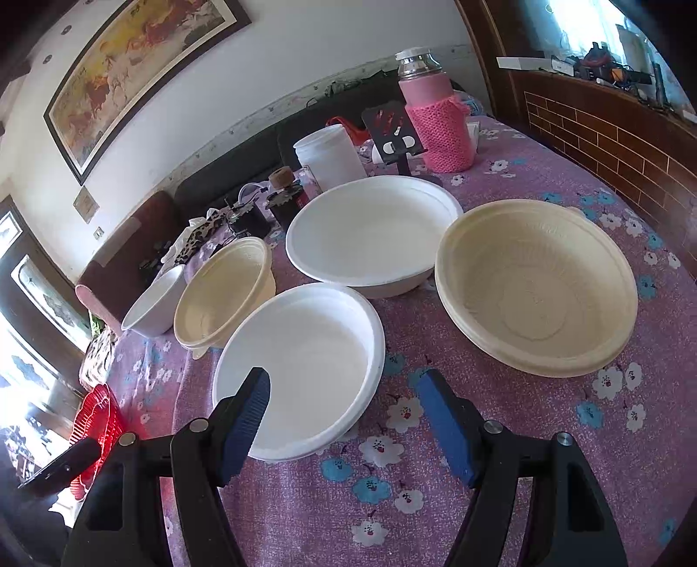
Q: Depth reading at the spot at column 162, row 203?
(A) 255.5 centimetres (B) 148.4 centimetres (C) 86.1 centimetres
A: (B) 148.4 centimetres
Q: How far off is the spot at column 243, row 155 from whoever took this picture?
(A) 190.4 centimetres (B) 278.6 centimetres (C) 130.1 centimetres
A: (C) 130.1 centimetres
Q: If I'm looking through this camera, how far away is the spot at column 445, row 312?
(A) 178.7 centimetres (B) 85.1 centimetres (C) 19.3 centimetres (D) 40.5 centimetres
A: (C) 19.3 centimetres
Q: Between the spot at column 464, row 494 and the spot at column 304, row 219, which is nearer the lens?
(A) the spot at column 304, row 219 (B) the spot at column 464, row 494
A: (B) the spot at column 464, row 494
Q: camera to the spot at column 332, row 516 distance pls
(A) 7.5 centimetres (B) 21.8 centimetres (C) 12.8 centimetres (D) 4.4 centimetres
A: (C) 12.8 centimetres
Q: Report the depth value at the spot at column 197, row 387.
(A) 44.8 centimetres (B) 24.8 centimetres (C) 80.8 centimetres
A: (B) 24.8 centimetres
